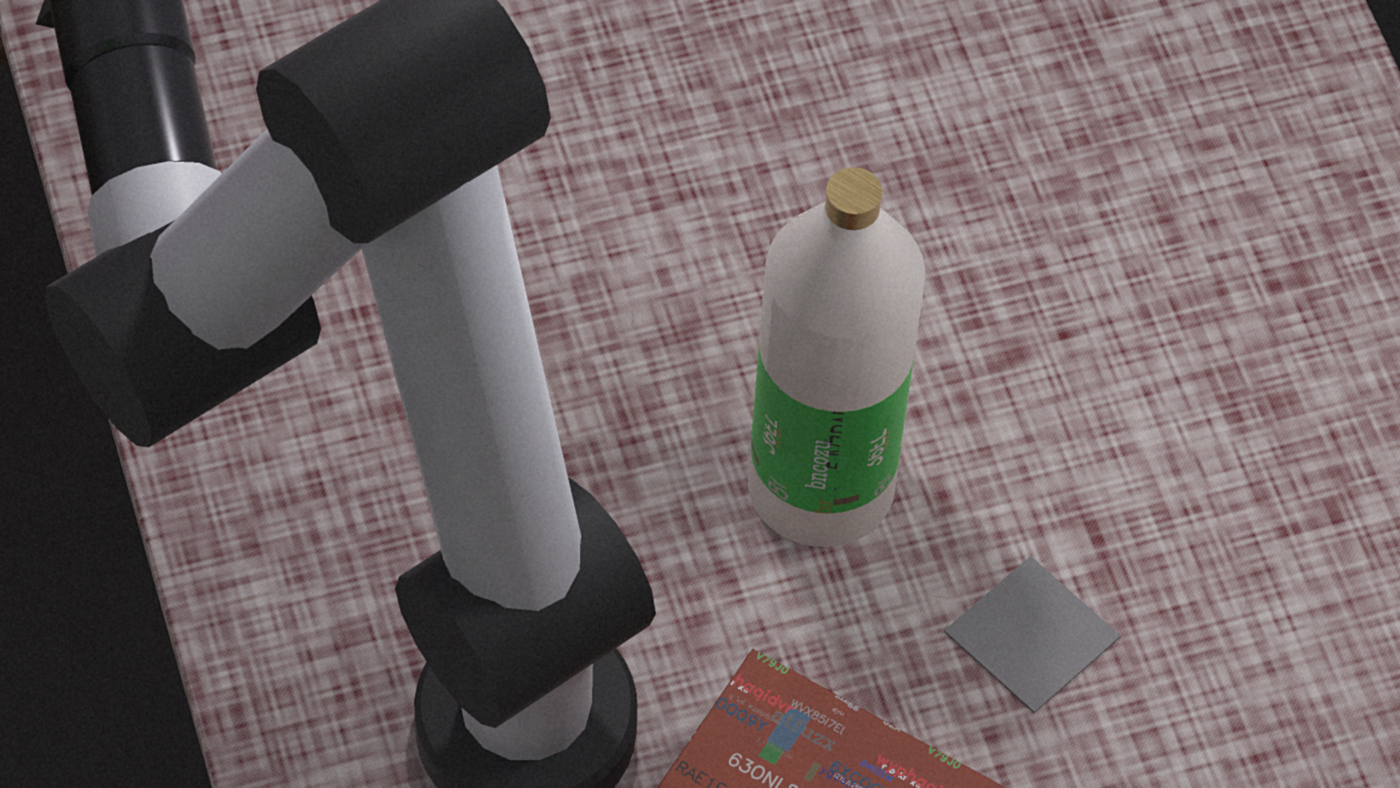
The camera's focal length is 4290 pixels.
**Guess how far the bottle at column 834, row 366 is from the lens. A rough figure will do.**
Approx. 8 feet

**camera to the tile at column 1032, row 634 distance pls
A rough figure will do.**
Approx. 8 feet

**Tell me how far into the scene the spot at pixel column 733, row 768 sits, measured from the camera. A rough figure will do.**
Approx. 8 feet

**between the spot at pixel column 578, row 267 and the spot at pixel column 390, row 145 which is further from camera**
The spot at pixel column 578, row 267

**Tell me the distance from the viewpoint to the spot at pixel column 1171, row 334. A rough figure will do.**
Approx. 9 feet

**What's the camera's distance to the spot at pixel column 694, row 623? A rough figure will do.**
Approx. 8 feet

